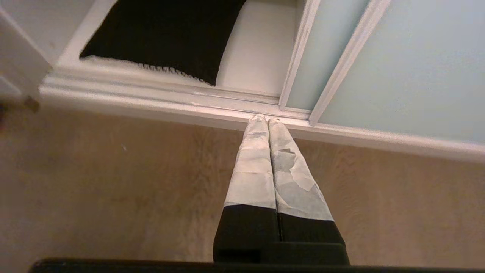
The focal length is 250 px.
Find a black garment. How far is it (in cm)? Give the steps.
Position in the image: (164, 34)
Endpoints: (106, 17), (226, 42)
Apparent span = √((226 - 106)² + (42 - 17)²) = 123 px
Physical span ≈ 39.9 cm
Depth = focal length × physical span / apparent span = 250 × 39.9 / 123 = 81.1 cm
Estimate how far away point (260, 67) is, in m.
0.807
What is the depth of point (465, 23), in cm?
40.2
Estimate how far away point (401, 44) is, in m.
0.448
